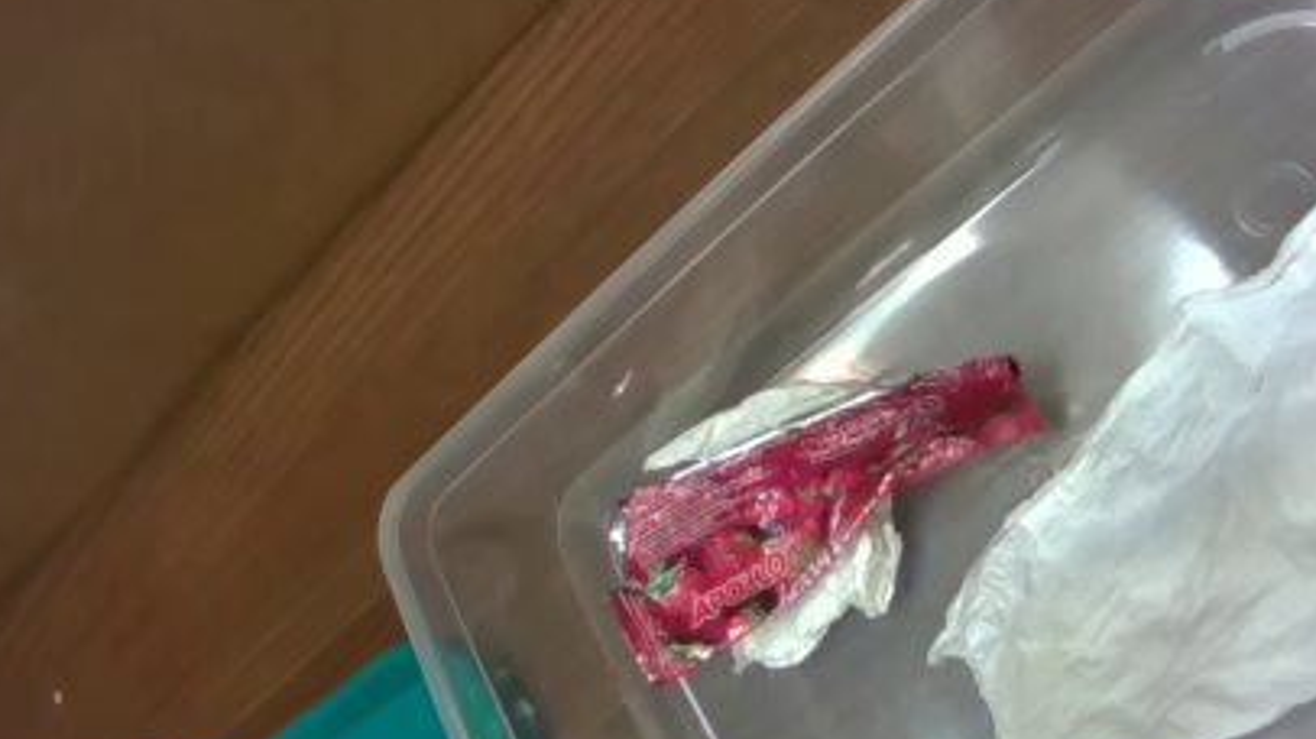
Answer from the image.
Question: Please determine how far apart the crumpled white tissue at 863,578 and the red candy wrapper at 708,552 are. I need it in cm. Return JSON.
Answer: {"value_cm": 4.7}

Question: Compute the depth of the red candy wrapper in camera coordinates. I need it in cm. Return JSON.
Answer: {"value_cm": 31.5}

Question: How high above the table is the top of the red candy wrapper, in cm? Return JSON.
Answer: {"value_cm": 6.3}

